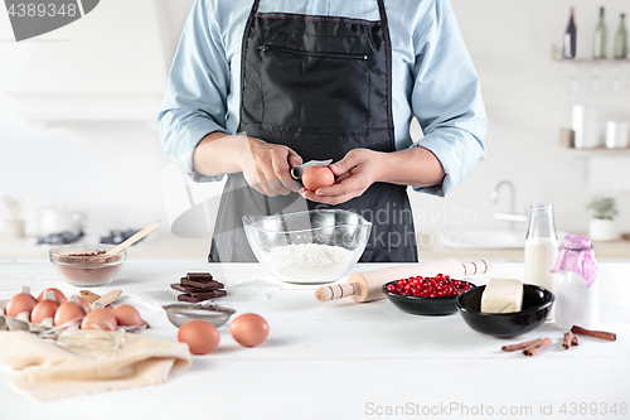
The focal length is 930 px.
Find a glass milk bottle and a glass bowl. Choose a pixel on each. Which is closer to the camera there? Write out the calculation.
Glass milk bottle: pixel (576, 284), depth ≈ 124.6 cm
Glass bowl: pixel (308, 244), depth ≈ 153.2 cm
Comparison: 124.6 < 153.2
Answer: glass milk bottle
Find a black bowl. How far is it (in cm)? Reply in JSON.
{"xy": [509, 319], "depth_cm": 119.3}
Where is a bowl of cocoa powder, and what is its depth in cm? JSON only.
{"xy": [87, 264], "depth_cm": 145.0}
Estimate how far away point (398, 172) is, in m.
1.628
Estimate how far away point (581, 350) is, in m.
1.185
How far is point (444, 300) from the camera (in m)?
1.296
